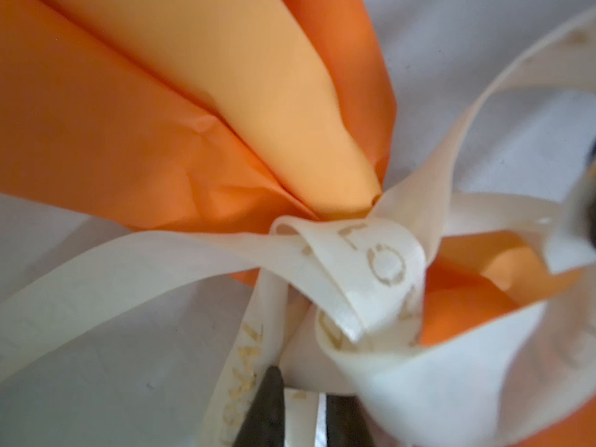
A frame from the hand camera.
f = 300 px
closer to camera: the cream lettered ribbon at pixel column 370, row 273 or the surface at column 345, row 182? I'd say the cream lettered ribbon at pixel column 370, row 273.
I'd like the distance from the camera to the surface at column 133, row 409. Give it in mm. Somewhere near 123 mm.
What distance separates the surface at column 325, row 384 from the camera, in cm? 8.0 cm.
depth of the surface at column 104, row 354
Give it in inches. Somewhere near 4.9 in.
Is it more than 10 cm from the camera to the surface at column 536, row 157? Yep
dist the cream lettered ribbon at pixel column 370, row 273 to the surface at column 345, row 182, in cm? Roughly 3.7 cm in a straight line.
